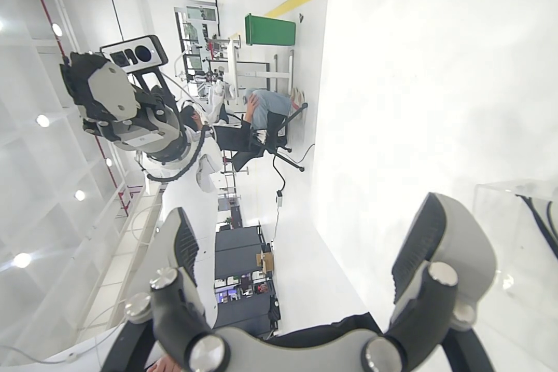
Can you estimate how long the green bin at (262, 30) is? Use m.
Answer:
0.48 meters, roughly.
